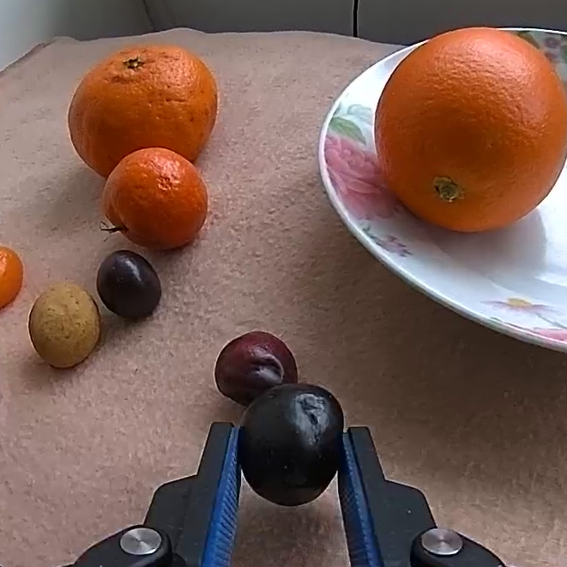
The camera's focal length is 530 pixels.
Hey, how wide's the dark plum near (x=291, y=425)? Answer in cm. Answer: 2.2
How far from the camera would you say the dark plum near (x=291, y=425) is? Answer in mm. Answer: 109
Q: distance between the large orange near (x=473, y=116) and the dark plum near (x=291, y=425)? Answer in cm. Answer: 9.5
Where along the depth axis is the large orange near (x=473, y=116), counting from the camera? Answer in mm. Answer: 132
